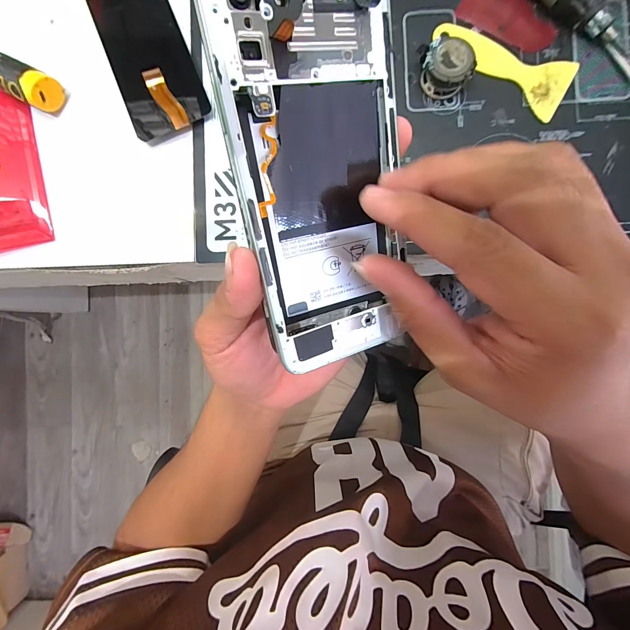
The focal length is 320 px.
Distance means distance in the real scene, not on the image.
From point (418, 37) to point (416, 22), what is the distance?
1.3 centimetres

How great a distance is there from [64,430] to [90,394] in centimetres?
15.3

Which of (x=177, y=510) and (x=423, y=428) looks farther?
(x=423, y=428)

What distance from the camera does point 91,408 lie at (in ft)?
3.581

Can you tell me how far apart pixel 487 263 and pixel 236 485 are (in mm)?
250

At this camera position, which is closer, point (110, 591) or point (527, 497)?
point (110, 591)

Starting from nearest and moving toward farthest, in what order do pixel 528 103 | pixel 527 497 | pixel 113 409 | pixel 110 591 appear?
pixel 110 591, pixel 528 103, pixel 527 497, pixel 113 409

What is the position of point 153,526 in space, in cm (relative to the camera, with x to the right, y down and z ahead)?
(-13.3, 17.5, 26.5)

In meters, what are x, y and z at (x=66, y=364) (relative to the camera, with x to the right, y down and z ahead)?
(-0.861, 0.173, 1.112)

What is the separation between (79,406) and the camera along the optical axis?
3.605ft

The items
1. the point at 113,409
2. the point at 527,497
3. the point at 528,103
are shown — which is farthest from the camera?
the point at 113,409

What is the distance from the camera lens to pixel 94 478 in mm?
1077

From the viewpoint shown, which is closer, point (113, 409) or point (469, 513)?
point (469, 513)

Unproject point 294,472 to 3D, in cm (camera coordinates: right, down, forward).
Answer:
(-2.4, 18.1, 36.9)

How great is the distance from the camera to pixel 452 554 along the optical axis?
225 millimetres

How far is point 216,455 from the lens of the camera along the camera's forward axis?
248 millimetres

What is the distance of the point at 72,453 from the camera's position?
109.0cm

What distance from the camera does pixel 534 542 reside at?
548mm

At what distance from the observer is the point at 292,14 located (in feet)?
0.388

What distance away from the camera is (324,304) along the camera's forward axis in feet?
0.546

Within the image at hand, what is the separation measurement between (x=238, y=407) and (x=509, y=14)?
399mm

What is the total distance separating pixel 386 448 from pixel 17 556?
1.356 m

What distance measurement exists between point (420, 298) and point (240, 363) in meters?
0.103
